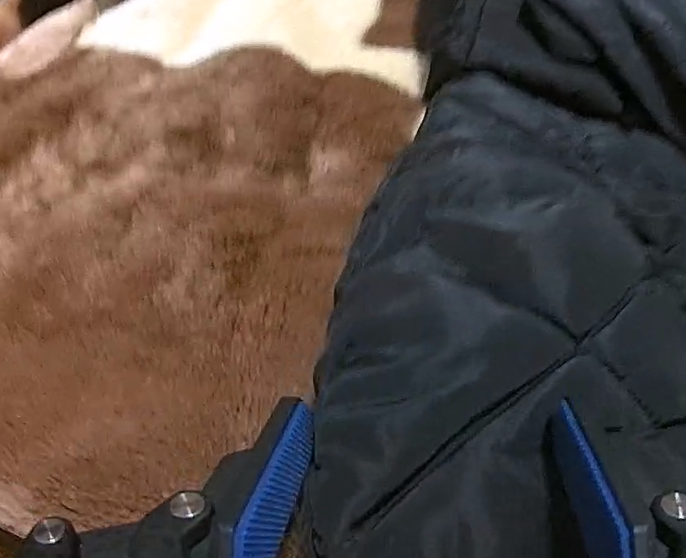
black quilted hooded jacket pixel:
665,302
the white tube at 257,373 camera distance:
white tube not visible
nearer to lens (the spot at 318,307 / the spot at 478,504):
the spot at 478,504
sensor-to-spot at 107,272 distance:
19 cm
